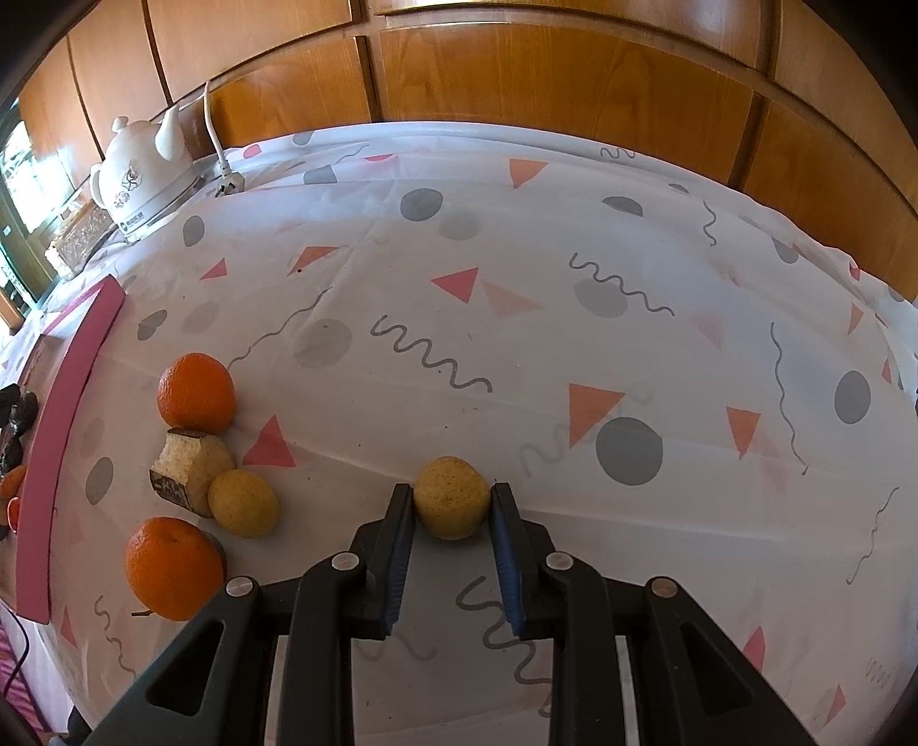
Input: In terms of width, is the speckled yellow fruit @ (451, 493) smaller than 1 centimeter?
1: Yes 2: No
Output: 2
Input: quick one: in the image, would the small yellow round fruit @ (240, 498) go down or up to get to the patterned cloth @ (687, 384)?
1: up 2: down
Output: 1
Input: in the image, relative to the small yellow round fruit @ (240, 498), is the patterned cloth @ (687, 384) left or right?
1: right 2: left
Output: 1
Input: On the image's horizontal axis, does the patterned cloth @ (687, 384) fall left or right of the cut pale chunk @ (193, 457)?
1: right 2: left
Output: 1
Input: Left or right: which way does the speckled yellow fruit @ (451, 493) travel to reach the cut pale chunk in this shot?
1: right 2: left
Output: 2
